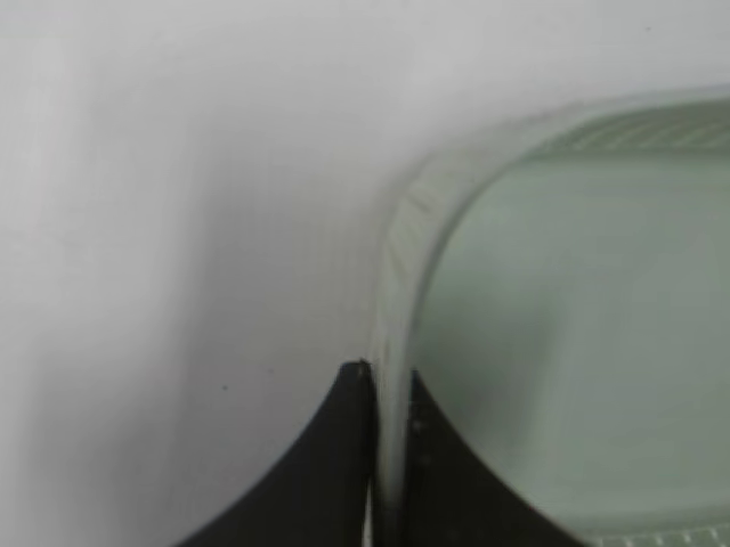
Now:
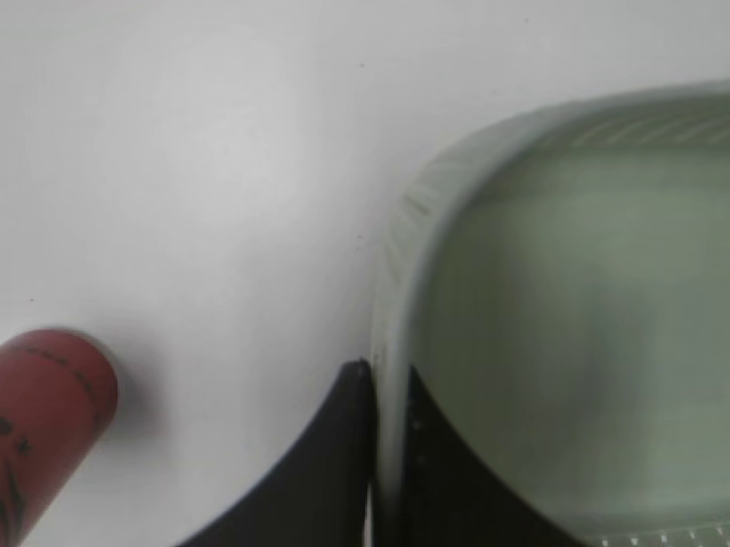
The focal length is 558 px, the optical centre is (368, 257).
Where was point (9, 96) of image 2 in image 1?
out of view
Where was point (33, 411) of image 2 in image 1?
out of view
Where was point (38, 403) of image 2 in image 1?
out of view
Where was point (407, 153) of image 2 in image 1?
hidden
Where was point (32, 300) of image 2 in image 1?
out of view
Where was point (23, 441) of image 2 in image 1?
out of view
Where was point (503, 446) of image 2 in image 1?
out of view
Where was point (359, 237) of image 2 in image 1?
hidden
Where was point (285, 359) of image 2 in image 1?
out of view
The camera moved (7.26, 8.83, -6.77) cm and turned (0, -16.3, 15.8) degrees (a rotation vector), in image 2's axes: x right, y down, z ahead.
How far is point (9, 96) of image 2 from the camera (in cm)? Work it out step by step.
Same point in image 1: out of view, so can't triangulate
Depth by eye: about 22.2 cm
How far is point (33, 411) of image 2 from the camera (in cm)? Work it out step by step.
Same point in image 1: out of view, so can't triangulate
Depth by eye: about 19.1 cm
